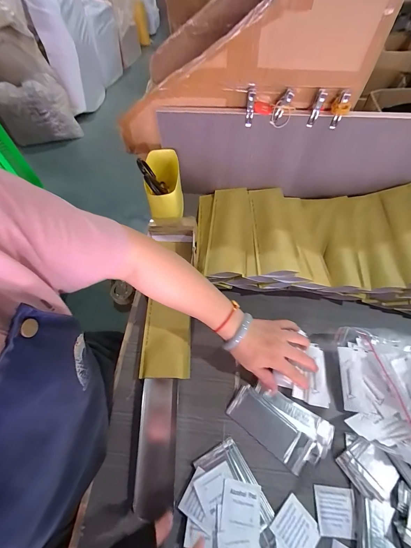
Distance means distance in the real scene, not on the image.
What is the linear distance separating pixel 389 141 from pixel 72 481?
28.41 inches

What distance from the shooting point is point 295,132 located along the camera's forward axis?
19.42 inches

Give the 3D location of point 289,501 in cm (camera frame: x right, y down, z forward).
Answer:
(11.2, 30.5, 33.3)

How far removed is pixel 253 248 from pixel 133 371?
1.030ft

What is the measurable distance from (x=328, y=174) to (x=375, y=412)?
449 millimetres

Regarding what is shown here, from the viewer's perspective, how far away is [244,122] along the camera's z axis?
496mm

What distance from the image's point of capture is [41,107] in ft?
5.91

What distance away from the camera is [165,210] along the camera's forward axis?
1.636 feet

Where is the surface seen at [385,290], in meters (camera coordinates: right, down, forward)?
(0.318, 0.029, 0.439)

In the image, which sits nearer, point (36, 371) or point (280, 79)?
point (36, 371)

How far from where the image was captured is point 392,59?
159.5 cm

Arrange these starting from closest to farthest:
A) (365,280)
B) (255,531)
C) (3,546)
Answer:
(3,546), (255,531), (365,280)

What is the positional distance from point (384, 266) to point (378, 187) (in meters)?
0.23

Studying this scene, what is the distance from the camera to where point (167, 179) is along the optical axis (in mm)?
621

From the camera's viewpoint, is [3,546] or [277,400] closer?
[3,546]

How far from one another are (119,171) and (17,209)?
2.44m

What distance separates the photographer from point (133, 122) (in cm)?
53.1

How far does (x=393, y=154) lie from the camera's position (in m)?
0.50

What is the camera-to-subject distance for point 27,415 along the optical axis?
0.20 m

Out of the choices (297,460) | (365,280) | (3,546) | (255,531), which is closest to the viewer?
(3,546)

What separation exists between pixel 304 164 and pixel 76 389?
55.8 cm

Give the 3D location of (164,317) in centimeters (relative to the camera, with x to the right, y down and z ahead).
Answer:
(-7.6, 8.1, 45.7)

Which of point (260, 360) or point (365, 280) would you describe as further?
point (365, 280)
